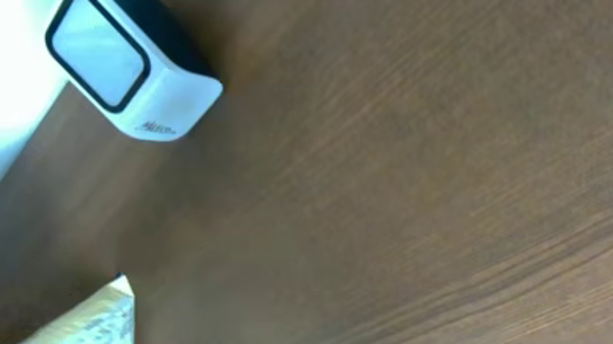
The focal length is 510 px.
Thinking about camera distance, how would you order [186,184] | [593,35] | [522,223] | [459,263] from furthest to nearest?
[186,184] → [459,263] → [522,223] → [593,35]

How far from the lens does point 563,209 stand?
32.4 centimetres

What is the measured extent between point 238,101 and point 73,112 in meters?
0.237

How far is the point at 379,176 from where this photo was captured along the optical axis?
399 mm

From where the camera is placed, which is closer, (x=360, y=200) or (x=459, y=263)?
(x=459, y=263)

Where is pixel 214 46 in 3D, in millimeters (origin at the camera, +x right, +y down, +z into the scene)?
(-80, -111, 478)

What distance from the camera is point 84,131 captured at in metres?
0.597

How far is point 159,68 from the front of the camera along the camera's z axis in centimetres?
42.6

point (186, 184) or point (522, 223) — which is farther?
point (186, 184)

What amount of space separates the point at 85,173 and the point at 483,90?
45.4cm

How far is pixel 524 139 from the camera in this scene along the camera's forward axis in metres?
0.334

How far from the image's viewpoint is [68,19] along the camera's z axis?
0.440 metres

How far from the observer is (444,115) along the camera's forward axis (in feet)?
1.196

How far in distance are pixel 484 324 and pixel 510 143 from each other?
136mm

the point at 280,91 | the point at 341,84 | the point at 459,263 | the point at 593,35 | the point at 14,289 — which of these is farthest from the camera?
the point at 14,289

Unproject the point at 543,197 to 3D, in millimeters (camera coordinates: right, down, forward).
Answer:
(161, 17, 331)

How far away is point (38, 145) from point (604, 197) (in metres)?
0.614

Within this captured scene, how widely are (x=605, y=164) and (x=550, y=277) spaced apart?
0.085 metres

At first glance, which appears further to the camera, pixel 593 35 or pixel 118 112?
pixel 118 112

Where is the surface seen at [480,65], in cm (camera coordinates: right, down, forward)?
(12.0, -7.4, 34.6)

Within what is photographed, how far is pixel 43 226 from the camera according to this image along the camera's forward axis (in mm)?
668

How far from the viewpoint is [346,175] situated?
416 mm
